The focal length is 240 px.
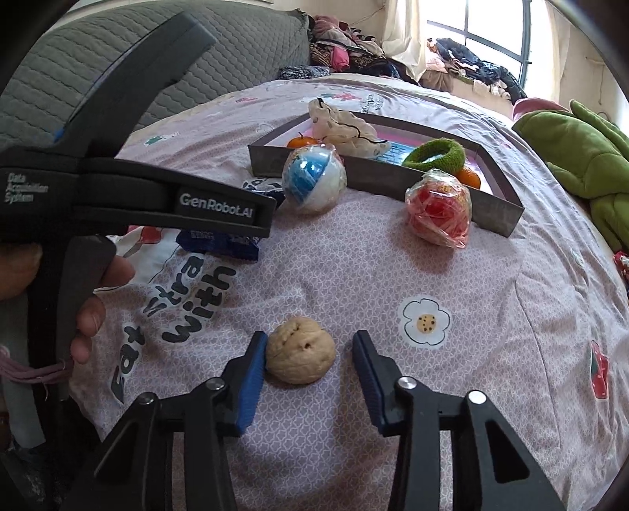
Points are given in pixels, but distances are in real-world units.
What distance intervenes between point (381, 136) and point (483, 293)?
30.5cm

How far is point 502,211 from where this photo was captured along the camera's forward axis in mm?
175

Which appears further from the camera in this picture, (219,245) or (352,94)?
(352,94)

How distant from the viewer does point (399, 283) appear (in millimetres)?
144

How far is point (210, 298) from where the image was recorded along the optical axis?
0.148 metres

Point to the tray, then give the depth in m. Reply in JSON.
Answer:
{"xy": [485, 215], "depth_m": 0.186}

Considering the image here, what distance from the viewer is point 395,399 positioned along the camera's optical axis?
71mm

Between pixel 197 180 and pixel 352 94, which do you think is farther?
pixel 352 94

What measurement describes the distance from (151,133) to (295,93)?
0.421m

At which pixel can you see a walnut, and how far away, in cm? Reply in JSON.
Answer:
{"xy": [301, 350], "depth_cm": 10.2}

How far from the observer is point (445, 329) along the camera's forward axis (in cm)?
12.6

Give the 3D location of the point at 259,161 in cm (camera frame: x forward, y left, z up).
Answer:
(24.0, 5.8, 12.5)

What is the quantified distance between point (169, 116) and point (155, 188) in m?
0.843

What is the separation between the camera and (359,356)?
10.3 cm

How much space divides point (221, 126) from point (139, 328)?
16.44 inches

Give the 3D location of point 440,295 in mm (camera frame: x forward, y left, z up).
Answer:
(138, -82, -13)

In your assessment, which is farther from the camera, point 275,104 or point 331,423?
point 275,104

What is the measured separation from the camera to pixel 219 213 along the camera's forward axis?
0.282ft

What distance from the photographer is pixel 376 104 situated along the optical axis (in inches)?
19.27
